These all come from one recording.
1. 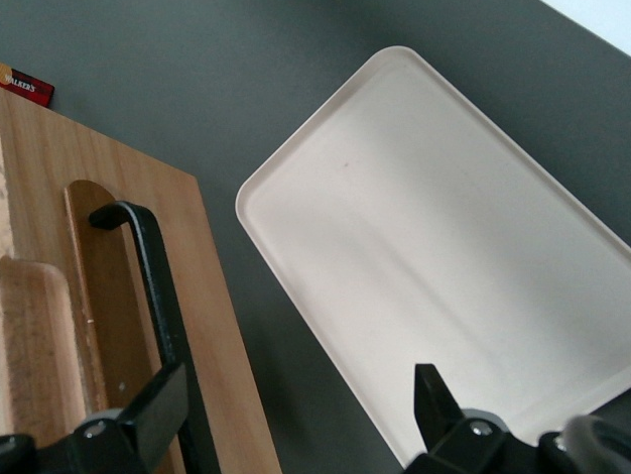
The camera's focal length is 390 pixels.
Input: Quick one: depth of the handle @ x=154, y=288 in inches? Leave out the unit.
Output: 6.6
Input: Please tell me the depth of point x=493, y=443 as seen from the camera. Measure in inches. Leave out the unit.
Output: 3.5
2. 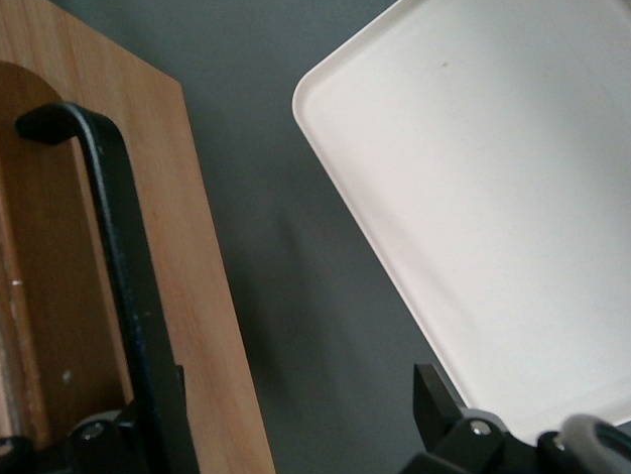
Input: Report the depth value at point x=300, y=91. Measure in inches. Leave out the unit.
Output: 14.8
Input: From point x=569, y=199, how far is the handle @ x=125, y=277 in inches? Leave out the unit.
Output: 12.8
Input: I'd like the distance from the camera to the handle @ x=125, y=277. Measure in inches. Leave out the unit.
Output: 4.4
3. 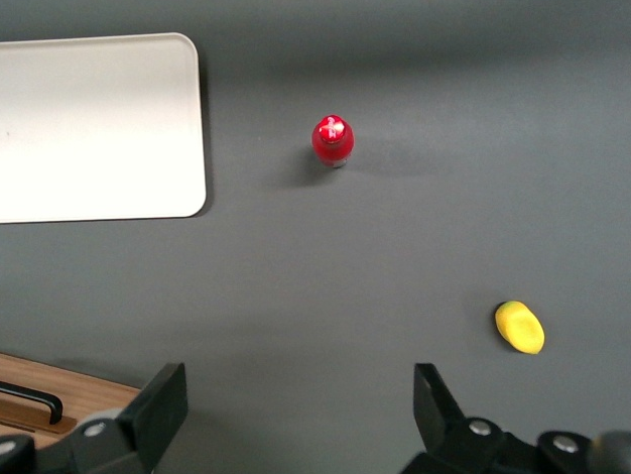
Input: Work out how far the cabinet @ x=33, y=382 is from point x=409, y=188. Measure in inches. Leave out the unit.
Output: 24.7
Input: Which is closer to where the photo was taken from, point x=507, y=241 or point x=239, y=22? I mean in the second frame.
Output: point x=507, y=241
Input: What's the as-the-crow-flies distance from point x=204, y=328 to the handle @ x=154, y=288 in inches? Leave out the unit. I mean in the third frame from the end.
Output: 2.5
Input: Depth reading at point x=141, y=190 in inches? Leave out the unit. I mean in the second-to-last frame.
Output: 7.4
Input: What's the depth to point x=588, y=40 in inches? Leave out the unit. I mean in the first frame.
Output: 14.0
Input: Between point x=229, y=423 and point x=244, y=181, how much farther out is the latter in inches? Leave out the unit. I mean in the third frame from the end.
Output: 10.7
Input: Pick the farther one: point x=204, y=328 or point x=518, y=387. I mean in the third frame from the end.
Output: point x=518, y=387
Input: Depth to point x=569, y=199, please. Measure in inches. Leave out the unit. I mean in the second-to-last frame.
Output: 12.1
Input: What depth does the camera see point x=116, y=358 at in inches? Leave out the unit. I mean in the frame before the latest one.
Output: 5.6
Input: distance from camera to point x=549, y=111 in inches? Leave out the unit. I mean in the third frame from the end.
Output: 14.1
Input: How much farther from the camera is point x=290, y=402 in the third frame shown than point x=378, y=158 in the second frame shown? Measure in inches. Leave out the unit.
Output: 10.3
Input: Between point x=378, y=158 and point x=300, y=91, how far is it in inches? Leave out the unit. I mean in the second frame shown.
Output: 4.0
